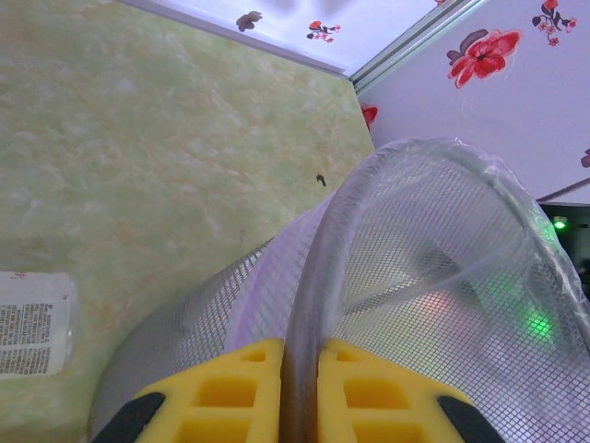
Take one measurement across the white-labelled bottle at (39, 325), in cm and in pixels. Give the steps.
Real size ≈ 6.5 cm
Opposite edges: (39, 273), (39, 375)
Size in the image = 375 − 273 = 102 px
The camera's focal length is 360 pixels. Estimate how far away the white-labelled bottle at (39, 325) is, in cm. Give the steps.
Depth = focal length × real size ÷ size in the image = 360 × 6.5 ÷ 102 = 22.9 cm
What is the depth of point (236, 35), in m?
0.55
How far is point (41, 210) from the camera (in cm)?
30.1
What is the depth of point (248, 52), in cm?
55.1
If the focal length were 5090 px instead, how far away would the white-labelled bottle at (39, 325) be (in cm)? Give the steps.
Depth = focal length × real size ÷ size in the image = 5090 × 6.5 ÷ 102 = 324.4 cm
